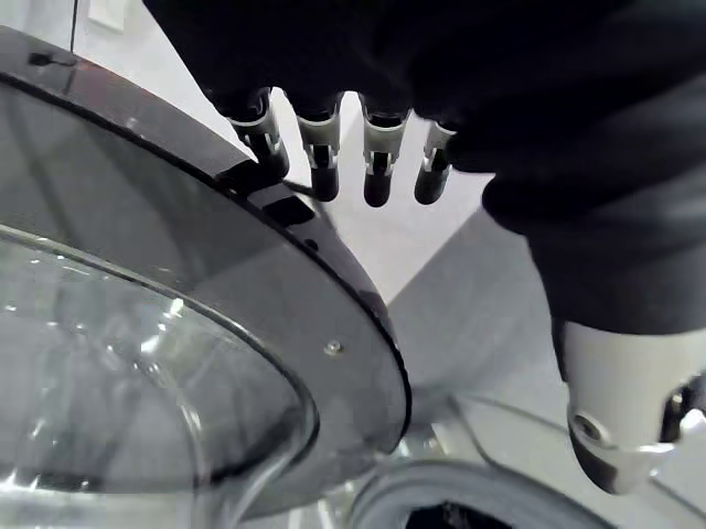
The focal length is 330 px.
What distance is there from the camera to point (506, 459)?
0.215 m

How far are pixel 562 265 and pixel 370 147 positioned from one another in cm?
11.6

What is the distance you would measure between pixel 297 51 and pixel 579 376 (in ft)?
0.296

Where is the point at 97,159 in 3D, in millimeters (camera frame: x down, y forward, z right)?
(-32, 94, -74)

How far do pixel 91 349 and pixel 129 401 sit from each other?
46 mm

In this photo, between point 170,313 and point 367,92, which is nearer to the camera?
point 367,92

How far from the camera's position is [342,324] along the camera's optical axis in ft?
0.559

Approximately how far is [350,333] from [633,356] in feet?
0.423

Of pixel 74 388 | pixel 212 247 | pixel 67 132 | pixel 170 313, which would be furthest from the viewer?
pixel 74 388

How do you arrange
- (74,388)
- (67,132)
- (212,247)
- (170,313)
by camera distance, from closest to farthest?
(67,132) → (212,247) → (170,313) → (74,388)

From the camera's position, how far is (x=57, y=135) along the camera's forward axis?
0.284 ft

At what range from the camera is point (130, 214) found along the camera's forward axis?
0.107 meters

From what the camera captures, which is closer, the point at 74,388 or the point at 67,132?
the point at 67,132

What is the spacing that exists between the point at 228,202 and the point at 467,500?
0.253m

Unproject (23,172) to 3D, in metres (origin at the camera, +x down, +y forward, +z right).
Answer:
(-0.028, 0.093, -0.095)

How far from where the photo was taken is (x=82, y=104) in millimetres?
84

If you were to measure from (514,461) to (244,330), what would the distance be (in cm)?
18.5

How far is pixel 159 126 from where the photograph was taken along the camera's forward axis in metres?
0.100

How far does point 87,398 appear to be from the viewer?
0.245 metres

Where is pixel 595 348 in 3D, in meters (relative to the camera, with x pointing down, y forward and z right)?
(0.015, 0.066, 0.046)

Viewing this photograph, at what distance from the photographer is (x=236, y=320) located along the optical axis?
158 millimetres

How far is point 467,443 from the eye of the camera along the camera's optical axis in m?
0.236

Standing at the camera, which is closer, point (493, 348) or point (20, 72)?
point (20, 72)
